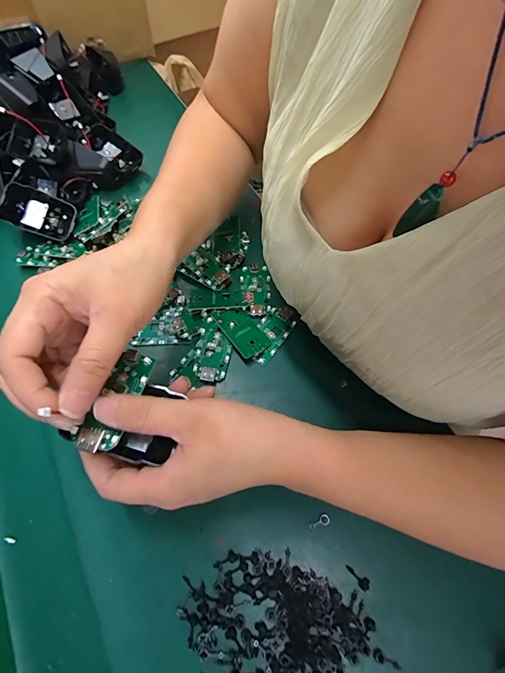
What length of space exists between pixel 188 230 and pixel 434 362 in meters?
0.180

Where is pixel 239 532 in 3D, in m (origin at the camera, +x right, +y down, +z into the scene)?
(-0.010, 0.144, 0.250)

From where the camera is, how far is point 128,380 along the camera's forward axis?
0.688ft

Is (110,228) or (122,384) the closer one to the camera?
(122,384)

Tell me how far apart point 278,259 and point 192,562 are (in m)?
0.219

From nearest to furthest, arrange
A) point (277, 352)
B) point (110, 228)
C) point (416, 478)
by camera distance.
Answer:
point (416, 478), point (277, 352), point (110, 228)

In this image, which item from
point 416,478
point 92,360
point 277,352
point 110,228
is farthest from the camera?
point 110,228

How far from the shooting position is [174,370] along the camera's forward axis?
30.6 cm

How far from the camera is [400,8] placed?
0.423 ft

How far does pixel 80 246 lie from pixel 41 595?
31.1 cm

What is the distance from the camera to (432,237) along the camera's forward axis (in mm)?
144

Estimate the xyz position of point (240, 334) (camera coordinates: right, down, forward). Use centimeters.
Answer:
(-1.1, -0.2, 31.5)

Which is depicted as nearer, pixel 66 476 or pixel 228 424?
pixel 228 424

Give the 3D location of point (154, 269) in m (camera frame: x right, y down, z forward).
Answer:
(-0.059, -0.040, 0.203)

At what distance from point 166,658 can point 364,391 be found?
9.16 inches

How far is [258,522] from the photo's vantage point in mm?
253

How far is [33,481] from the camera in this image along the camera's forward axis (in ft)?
0.860

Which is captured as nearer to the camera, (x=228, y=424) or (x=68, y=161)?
(x=228, y=424)

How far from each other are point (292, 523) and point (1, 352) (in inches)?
8.60

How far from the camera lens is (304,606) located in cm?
22.5

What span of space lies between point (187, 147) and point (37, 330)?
7.45 inches

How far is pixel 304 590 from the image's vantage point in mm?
231

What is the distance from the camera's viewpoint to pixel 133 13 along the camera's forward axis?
1.696 feet
